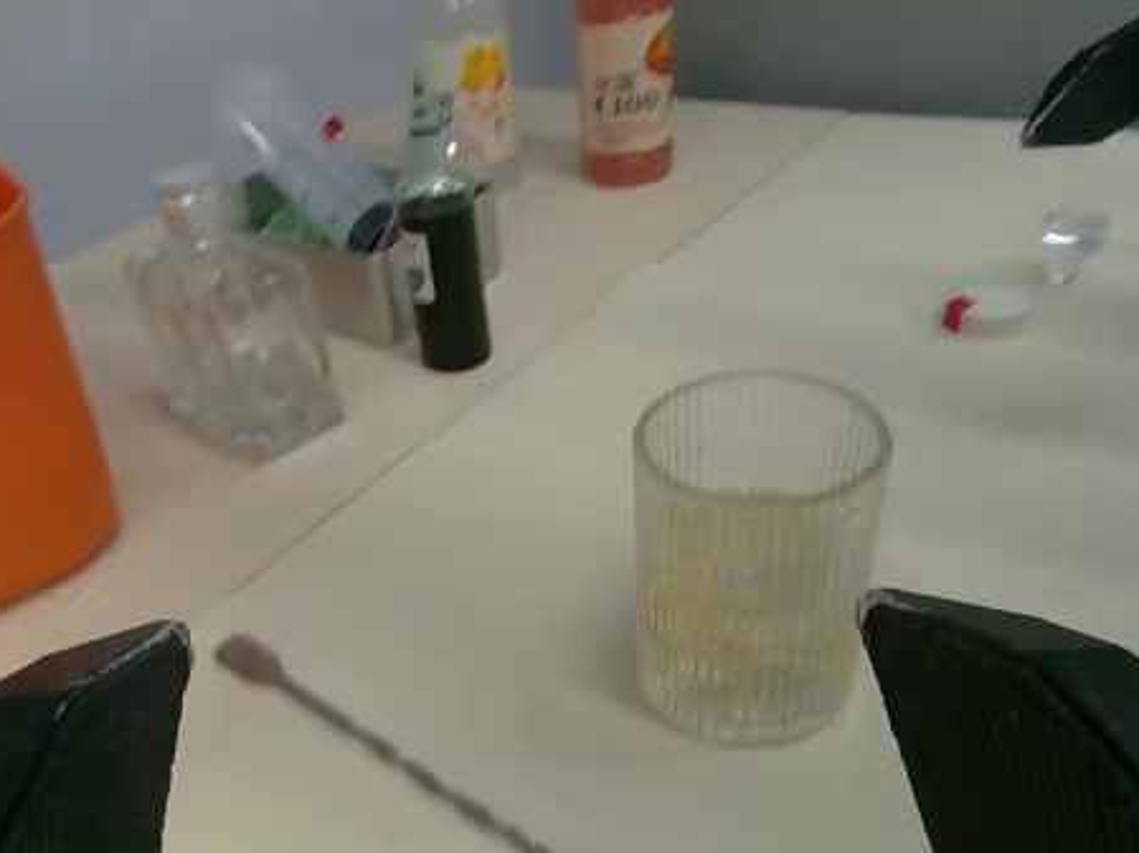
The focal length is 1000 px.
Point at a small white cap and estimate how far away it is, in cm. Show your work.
Position in the image: (988, 308)
Edge pixels: (942, 308), (1033, 308)
Size in pixels = 1033 - 942 = 91 px
Actual size: about 4.0 cm
Depth = focal length * actual size / size in pixels = 1000 * 4.0 / 91 = 44.0 cm
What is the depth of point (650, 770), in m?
0.31
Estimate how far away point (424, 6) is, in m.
0.64
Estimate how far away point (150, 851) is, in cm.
8.8
